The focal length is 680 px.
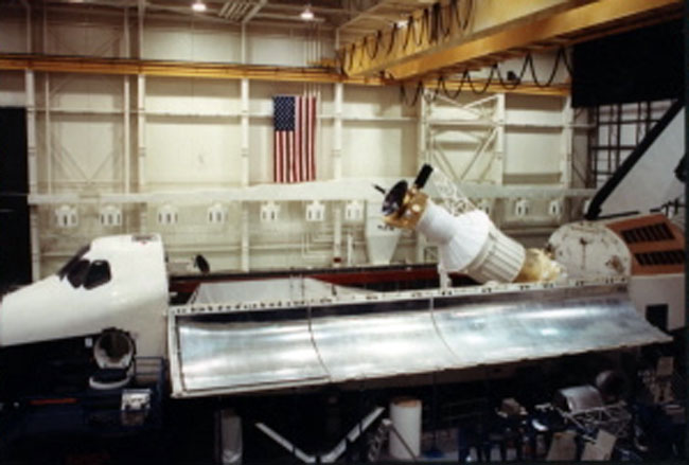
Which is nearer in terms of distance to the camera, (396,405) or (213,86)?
(396,405)

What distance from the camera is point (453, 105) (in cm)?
2019

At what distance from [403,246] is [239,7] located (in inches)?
314

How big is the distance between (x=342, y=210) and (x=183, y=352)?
10.5 metres

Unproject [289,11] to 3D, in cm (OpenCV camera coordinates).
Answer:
(-145, -587, 1802)

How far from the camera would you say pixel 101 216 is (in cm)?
1581

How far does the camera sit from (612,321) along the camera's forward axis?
1085 cm

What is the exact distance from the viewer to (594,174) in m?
22.3

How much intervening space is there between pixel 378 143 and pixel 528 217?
5495mm

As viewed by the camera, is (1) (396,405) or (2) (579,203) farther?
(2) (579,203)

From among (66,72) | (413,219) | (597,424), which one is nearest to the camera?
(597,424)

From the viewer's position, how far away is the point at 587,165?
22.3 m

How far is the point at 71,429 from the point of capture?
8266mm

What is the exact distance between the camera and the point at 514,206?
21.0 meters

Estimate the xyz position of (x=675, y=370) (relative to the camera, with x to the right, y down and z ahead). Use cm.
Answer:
(563, 234, 1155)

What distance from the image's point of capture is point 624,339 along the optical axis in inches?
410

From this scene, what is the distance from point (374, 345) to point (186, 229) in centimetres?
952

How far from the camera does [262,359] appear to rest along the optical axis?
28.8 feet

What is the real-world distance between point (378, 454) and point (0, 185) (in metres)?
12.2

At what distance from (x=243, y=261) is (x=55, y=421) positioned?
978 centimetres

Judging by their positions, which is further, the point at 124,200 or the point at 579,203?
the point at 579,203

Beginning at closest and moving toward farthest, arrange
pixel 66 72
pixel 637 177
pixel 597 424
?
1. pixel 597 424
2. pixel 637 177
3. pixel 66 72

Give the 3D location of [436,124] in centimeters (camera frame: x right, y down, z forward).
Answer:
(269, -317, 1992)
